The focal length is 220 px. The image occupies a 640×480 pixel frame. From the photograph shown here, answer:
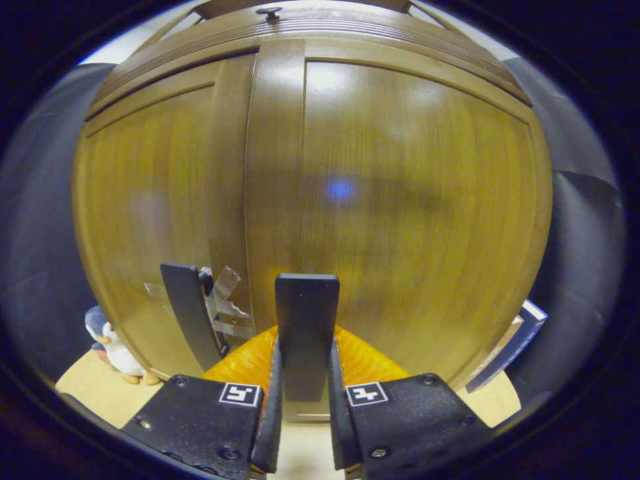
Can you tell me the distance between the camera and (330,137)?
0.390 feet

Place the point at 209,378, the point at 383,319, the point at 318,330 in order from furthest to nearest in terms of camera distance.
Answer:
the point at 383,319 > the point at 318,330 > the point at 209,378

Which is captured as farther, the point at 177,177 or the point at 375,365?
the point at 177,177

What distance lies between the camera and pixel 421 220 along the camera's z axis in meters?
0.13

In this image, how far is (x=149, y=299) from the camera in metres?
0.17

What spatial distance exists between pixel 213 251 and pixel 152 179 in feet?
0.30

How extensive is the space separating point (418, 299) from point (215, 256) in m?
0.16

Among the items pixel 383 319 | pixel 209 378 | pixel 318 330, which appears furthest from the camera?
pixel 383 319

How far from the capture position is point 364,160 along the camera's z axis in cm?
12.3

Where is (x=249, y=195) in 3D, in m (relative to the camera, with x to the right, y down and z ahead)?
(-0.046, -0.033, 0.130)

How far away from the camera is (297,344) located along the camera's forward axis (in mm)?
106

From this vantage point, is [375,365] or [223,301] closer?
[375,365]

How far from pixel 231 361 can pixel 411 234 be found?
13.8cm

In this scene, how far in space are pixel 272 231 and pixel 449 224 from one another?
12.3 cm

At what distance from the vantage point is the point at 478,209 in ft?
0.44

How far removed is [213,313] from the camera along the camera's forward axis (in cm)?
15.9

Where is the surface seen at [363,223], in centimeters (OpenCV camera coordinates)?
(2.8, -1.2, 13.3)

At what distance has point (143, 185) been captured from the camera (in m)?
0.13

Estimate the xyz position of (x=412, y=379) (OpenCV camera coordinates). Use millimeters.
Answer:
(40, 65, 65)

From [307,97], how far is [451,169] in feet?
0.38

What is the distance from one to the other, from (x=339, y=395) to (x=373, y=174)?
0.13 m

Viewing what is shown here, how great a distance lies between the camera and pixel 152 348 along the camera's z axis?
0.21 metres

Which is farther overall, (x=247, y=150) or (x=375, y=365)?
(x=247, y=150)
